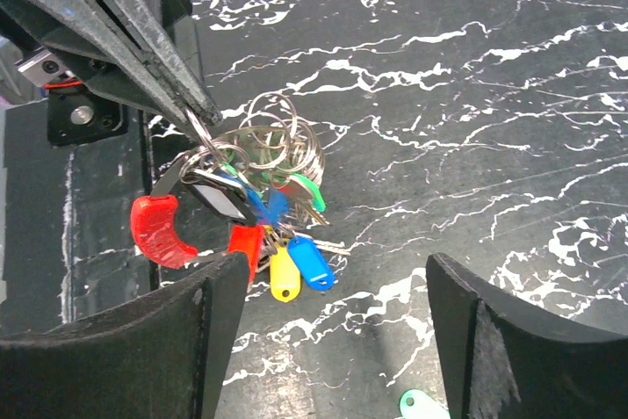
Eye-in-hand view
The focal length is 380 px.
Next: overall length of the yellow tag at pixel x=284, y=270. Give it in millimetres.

around 42 millimetres

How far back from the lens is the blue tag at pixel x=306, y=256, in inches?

around 11.0 inches

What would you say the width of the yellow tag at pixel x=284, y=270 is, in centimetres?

around 2.1 centimetres

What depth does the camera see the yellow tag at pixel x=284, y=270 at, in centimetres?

around 27.6 centimetres

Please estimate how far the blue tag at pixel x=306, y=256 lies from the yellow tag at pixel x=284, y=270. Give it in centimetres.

around 1.9 centimetres

